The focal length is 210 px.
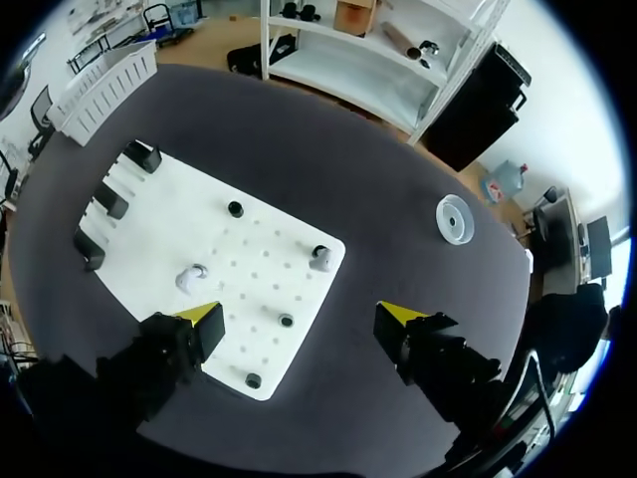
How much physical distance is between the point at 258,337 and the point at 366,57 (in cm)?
183.4

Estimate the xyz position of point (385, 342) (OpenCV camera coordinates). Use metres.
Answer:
(0.039, 0.054, 0.089)

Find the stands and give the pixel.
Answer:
(110, 200)

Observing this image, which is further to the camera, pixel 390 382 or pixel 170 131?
pixel 170 131

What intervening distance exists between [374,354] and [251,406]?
0.123m

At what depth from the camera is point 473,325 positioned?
180mm

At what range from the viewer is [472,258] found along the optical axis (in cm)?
20.6

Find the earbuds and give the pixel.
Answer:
[190,279]

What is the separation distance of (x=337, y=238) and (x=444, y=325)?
5.22 inches

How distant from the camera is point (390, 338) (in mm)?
85

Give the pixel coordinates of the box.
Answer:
(105, 90)

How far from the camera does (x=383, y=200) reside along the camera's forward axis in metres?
0.208

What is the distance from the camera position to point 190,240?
16.6 cm

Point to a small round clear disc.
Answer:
(454,218)

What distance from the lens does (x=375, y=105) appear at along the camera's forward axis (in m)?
1.106

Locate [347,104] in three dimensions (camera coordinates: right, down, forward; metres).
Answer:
(0.292, -0.899, 1.260)

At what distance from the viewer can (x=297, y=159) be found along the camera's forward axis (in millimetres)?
209

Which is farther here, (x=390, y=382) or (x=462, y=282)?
(x=462, y=282)

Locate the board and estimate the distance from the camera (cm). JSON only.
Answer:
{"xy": [179, 224], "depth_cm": 16.8}

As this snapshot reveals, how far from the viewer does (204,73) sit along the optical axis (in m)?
0.248

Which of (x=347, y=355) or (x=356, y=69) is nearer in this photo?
(x=347, y=355)

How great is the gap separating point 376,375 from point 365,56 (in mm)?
1851
